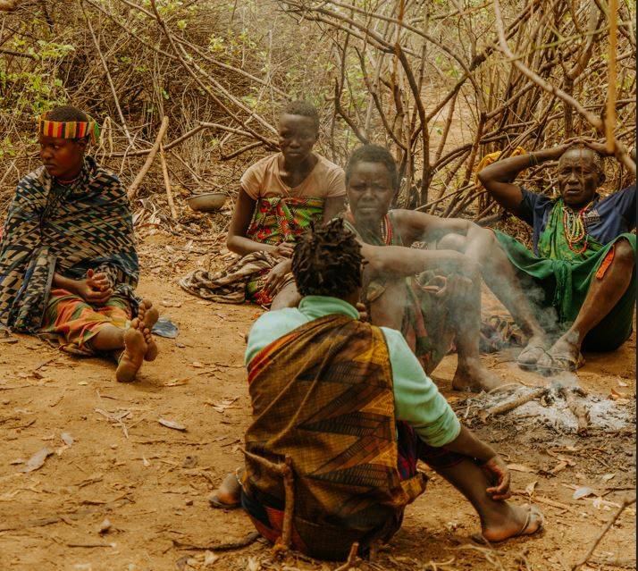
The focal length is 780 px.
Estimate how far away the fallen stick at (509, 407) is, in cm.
387.3
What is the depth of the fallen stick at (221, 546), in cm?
262.3
